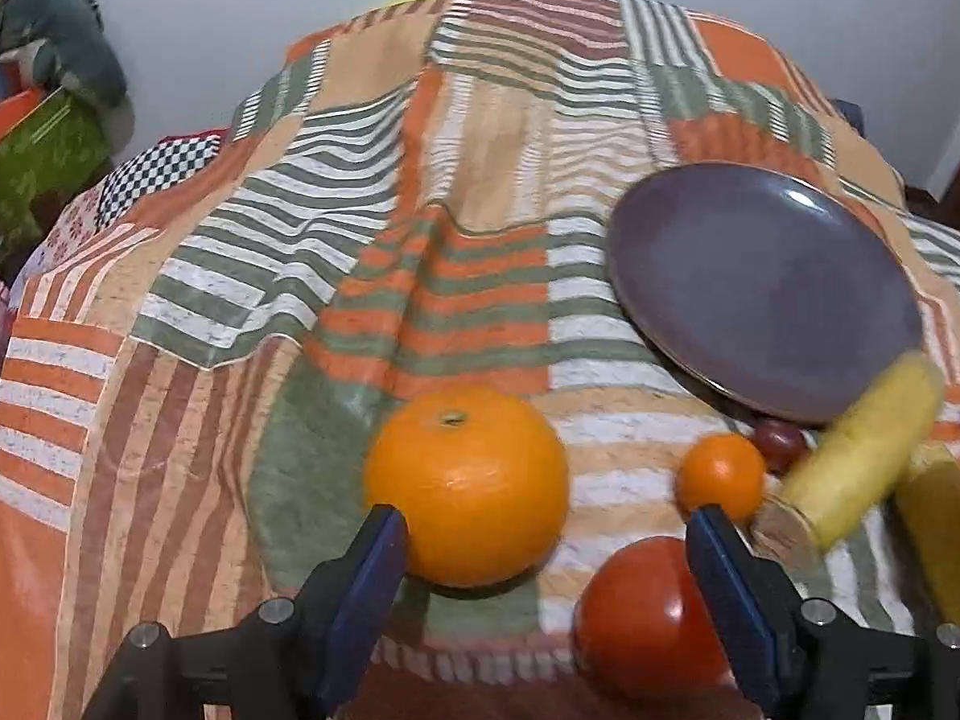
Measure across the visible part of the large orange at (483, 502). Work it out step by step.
Actual size ~ 6.2 cm
Edge pixels: (415, 399), (527, 568)
Size in pixels = sqrt((527 - 415)**2 + (568 - 399)**2) = 203 px
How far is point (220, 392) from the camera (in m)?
0.191
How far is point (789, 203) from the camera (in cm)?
28.2
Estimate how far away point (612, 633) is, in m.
0.118
